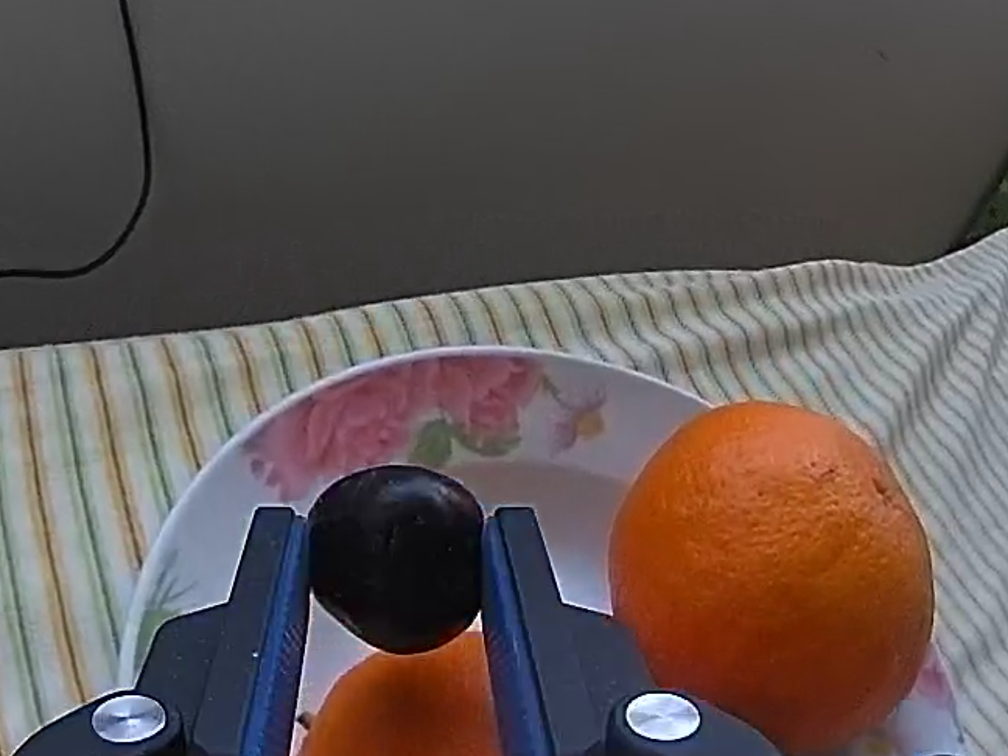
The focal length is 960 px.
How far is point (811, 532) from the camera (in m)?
0.148
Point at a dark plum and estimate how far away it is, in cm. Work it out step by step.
Pixel: (395, 557)
Edge pixels: (395, 464), (395, 654)
Size in the image = 654 - 464 = 190 px
Actual size ≈ 2.5 cm
Depth = focal length × actual size / size in the image = 960 × 2.5 / 190 = 12.6 cm
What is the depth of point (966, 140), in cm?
70.0
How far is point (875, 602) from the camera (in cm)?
14.4
